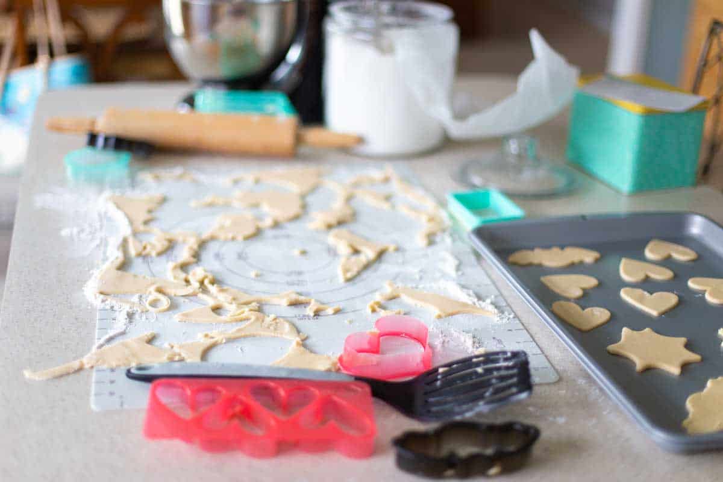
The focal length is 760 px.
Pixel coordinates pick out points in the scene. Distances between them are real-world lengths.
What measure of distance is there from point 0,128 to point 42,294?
104 centimetres

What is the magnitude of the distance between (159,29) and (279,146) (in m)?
2.57

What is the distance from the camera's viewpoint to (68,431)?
0.50m

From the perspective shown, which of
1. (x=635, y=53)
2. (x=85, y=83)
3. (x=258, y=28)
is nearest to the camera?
(x=258, y=28)

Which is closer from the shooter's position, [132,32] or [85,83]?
[85,83]

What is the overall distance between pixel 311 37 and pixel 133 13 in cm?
204

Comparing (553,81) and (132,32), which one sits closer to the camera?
(553,81)

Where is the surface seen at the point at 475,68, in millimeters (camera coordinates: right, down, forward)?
(553, -837, 3703)

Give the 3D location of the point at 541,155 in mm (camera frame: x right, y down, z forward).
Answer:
(252, -119, 1062)

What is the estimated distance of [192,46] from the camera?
108cm

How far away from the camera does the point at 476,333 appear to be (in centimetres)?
63

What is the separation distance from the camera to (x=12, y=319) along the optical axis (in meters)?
0.62

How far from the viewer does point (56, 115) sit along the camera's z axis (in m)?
1.16

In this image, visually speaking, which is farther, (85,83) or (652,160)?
(85,83)

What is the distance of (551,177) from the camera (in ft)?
3.14

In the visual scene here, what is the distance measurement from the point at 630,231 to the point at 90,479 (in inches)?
23.2

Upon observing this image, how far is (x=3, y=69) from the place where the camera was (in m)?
1.40

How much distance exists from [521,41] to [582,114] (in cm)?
342

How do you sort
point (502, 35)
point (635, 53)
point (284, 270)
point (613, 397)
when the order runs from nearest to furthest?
point (613, 397) < point (284, 270) < point (635, 53) < point (502, 35)

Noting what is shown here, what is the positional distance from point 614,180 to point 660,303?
1.00 ft

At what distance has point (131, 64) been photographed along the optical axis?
321 centimetres

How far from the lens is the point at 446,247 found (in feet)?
2.59

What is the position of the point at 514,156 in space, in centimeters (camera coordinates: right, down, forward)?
(19, -11, 96)
